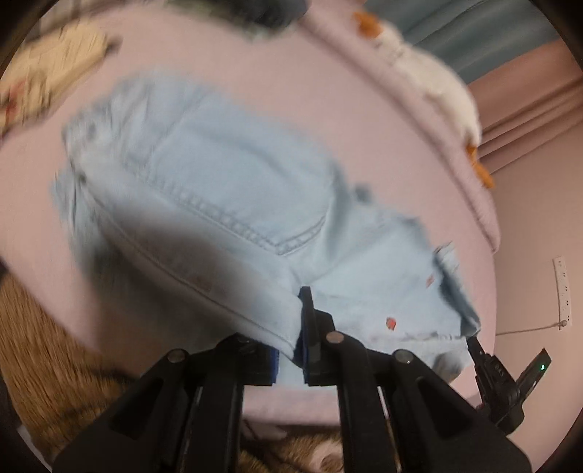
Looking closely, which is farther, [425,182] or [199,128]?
[425,182]

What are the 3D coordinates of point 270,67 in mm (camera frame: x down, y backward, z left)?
(-256, -262, 32)

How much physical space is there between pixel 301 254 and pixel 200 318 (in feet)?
0.316

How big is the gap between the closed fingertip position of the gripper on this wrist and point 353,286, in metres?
0.103

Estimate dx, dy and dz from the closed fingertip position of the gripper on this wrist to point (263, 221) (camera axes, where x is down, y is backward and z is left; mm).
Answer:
(-48, -44, 22)

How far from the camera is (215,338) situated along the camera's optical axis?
0.444ft

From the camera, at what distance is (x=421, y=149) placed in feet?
1.541

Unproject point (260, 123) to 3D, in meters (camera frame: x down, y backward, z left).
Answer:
(-0.114, -0.201, 0.031)

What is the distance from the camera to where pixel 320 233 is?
20.2cm

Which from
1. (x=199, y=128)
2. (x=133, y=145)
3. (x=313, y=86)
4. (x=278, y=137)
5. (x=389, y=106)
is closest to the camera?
(x=133, y=145)

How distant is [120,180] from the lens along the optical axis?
118mm

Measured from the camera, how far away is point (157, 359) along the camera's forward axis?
0.370 feet

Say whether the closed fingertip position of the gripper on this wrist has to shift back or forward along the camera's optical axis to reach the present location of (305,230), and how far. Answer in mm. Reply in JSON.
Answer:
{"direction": "forward", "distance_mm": 61}

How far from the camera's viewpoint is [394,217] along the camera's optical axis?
27.8 cm

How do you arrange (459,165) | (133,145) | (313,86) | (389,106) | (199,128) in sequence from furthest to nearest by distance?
1. (459,165)
2. (389,106)
3. (313,86)
4. (199,128)
5. (133,145)

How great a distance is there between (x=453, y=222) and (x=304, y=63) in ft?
1.599

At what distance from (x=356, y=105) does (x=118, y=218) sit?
41.1 centimetres

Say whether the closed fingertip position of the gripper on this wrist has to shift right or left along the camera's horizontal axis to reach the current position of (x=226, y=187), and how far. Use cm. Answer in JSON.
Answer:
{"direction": "left", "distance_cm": 5.0}

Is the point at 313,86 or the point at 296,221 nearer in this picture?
the point at 296,221

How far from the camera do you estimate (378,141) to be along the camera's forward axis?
1.136 feet

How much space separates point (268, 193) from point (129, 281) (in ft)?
0.417

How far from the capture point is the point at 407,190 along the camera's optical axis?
34.6 centimetres

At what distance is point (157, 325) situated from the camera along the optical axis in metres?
0.120

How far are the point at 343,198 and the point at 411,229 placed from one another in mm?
138

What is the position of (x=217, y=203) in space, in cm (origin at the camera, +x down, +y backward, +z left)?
(-2.6, -15.8, 5.5)

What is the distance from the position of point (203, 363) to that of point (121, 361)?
0.314ft

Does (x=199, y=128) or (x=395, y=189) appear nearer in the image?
(x=199, y=128)
